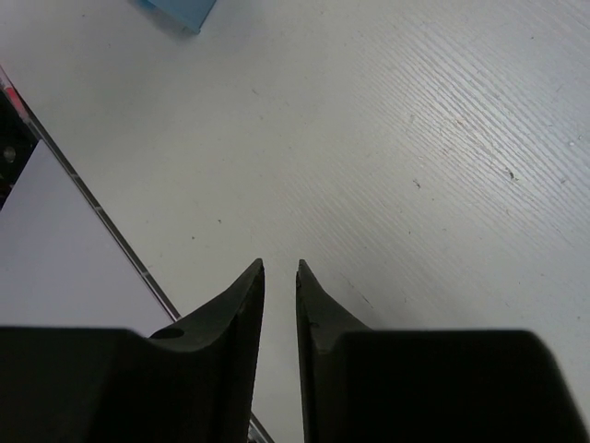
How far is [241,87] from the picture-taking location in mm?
323

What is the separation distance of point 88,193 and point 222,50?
22.2cm

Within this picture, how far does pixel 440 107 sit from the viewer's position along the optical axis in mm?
261

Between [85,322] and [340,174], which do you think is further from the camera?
[85,322]

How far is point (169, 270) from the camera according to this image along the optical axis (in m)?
0.365

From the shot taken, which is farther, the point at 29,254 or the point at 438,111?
the point at 29,254

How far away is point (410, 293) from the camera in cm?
27.5

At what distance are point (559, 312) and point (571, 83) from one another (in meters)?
0.150

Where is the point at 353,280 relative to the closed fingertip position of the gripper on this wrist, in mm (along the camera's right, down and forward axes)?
(53, 26, 143)

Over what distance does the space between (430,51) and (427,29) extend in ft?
0.054

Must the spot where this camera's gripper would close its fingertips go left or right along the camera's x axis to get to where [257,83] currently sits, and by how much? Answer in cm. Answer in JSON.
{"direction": "left", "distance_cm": 2.7}

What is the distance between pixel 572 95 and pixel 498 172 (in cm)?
6.3

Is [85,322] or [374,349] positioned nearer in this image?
[374,349]

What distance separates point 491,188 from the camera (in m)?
0.251

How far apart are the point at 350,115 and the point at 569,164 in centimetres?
15.3

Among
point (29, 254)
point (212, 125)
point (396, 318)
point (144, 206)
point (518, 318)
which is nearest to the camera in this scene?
point (518, 318)

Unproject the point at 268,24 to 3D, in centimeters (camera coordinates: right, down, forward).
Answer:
(-2.3, -17.5, 31.0)

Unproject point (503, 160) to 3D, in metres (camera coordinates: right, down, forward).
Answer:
(0.144, -0.046, 0.247)

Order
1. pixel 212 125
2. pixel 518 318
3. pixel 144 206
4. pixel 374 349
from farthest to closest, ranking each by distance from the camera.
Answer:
pixel 144 206 > pixel 212 125 > pixel 518 318 > pixel 374 349

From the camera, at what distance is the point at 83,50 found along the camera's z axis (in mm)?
398

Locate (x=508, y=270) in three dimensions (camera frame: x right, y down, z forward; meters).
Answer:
(0.148, 0.030, 0.249)

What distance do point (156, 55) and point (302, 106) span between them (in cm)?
17.2

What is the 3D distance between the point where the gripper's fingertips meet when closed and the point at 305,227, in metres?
0.158

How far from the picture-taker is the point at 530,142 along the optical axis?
24.1 centimetres

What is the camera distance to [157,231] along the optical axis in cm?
36.8

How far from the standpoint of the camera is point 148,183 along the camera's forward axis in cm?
36.9

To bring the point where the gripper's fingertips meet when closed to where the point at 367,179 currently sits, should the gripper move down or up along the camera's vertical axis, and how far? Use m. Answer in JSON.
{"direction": "up", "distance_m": 0.054}
